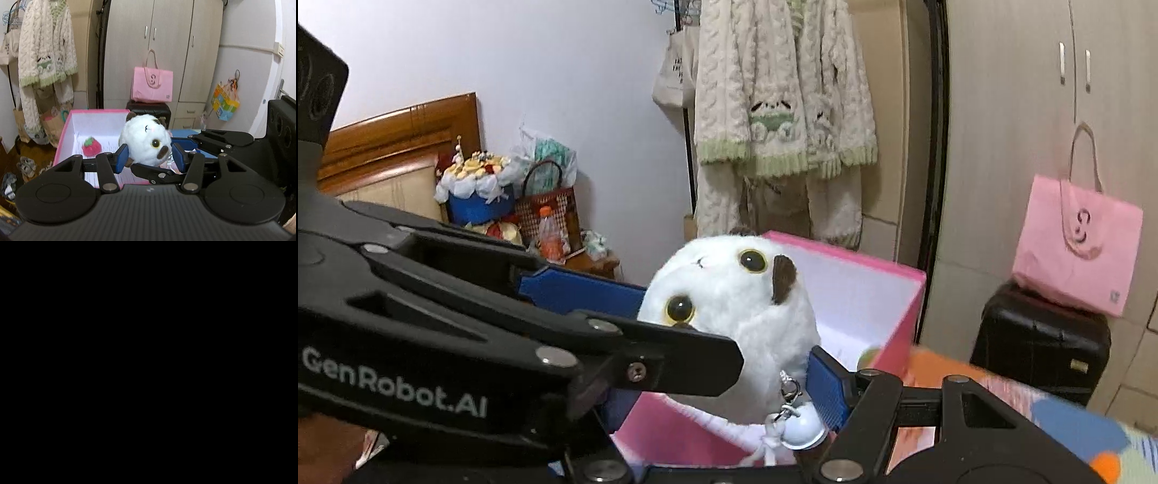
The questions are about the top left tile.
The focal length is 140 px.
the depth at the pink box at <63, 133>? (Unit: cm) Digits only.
30.9
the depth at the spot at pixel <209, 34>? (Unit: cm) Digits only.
104.0
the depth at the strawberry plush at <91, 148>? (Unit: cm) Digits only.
37.2
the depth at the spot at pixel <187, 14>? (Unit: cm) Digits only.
91.8
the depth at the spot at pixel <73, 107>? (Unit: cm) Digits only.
122.1
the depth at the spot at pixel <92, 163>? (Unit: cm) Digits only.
8.7
